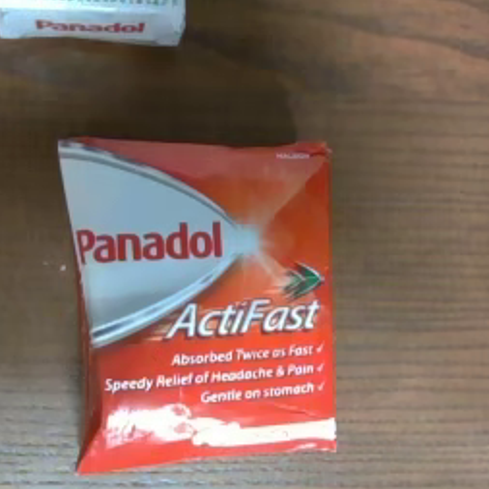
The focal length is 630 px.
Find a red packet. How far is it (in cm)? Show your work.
Position in the image: (198, 217)
Opposite edges: (193, 146), (213, 454)
Size in pixels = sqrt((213 - 193)**2 + (454 - 146)**2) = 309 px
Physical size ~ 7.7 cm
Distance = focal length * physical size / size in pixels = 630 * 7.7 / 309 = 15.7 cm
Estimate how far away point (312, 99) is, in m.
0.194
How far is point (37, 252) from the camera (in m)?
0.182
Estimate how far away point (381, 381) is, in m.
0.200
